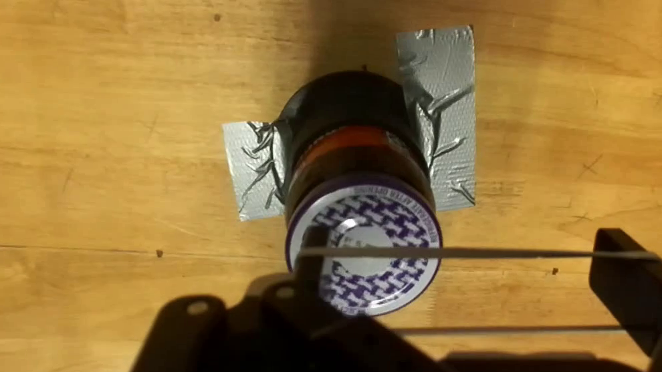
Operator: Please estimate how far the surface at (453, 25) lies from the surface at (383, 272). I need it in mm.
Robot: 169
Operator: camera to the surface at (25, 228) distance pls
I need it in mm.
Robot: 353
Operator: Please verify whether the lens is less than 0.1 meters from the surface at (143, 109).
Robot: No
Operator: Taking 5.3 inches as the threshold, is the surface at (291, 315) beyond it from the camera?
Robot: No
